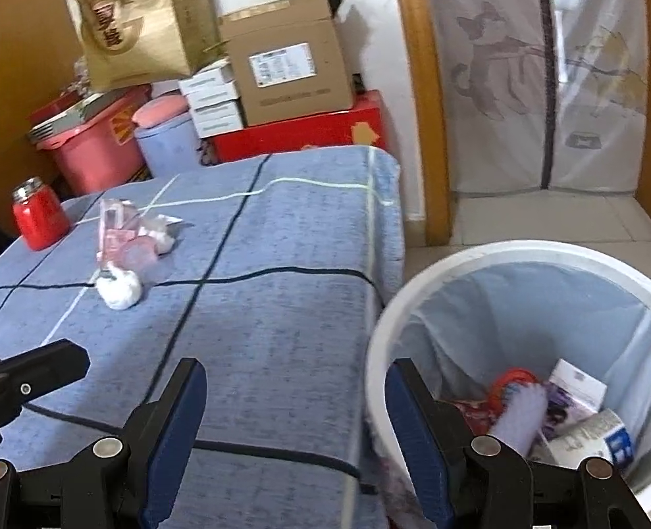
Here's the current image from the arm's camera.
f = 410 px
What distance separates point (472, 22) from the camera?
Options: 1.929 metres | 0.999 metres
0.999 metres

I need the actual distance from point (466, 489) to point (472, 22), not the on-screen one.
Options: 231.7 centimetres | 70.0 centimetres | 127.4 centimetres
127.4 centimetres

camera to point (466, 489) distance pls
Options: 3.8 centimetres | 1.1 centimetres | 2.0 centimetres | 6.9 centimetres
6.9 centimetres

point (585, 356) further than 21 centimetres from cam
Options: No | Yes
Yes

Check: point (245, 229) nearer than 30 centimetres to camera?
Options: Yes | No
No

